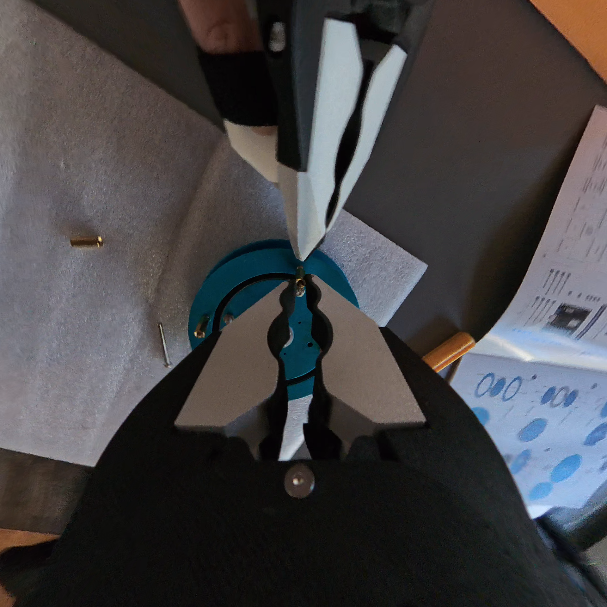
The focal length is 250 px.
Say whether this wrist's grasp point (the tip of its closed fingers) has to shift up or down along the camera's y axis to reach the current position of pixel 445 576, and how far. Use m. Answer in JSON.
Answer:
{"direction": "down", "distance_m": 0.055}

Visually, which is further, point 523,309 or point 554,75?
point 523,309

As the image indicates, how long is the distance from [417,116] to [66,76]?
19.9 centimetres

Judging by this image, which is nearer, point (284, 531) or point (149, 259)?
point (284, 531)

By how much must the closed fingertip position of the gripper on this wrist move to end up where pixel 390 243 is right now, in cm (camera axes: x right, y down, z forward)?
(6.8, -3.3, 4.0)

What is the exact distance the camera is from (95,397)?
0.205m

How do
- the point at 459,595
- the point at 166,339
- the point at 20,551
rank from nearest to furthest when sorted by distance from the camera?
1. the point at 459,595
2. the point at 166,339
3. the point at 20,551

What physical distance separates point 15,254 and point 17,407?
0.414 feet

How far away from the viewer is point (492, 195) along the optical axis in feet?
0.629

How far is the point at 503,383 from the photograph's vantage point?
0.871ft

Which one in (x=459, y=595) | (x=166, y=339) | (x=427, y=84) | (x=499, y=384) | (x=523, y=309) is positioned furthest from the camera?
(x=499, y=384)

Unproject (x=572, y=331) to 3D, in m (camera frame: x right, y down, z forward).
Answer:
(0.246, 0.026, 0.233)

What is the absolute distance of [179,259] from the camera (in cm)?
17.5

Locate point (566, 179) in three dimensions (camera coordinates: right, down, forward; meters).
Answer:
(0.195, -0.092, 0.189)

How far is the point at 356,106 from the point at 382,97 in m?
0.016

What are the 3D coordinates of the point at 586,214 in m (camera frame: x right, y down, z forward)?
(0.218, -0.069, 0.197)

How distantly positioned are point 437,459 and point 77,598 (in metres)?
0.067

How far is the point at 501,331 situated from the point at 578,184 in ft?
0.404

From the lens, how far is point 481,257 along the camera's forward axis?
0.690ft

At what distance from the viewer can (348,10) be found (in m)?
0.075

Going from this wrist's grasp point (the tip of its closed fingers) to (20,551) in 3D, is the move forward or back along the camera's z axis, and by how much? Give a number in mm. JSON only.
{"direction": "forward", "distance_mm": 514}

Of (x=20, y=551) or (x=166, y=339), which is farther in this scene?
(x=20, y=551)

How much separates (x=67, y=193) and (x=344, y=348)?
186 mm

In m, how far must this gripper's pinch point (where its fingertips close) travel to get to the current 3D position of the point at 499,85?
0.181

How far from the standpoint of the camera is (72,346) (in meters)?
0.187

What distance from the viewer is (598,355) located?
0.253m

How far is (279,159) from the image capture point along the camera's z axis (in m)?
0.102
